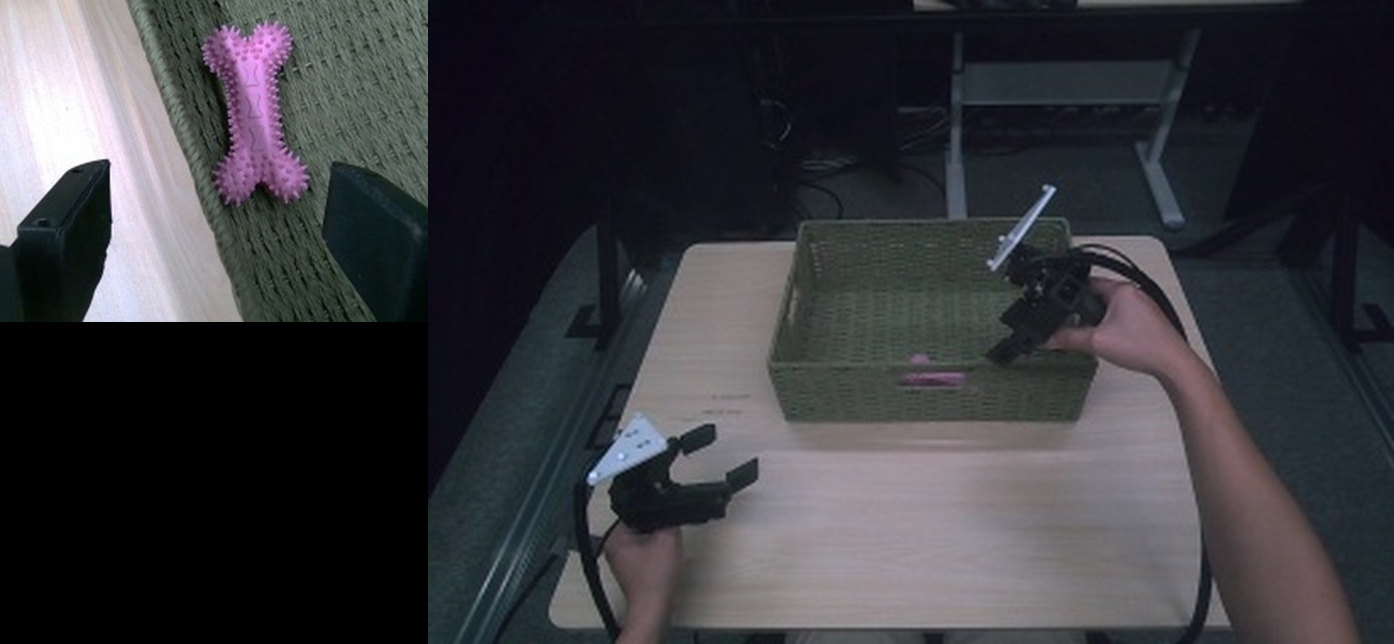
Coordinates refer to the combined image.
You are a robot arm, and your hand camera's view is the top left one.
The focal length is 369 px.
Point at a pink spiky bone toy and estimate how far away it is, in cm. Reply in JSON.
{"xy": [256, 115], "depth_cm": 22.7}
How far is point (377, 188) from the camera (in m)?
0.082
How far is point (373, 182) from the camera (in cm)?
8.5
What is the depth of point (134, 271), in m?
0.252
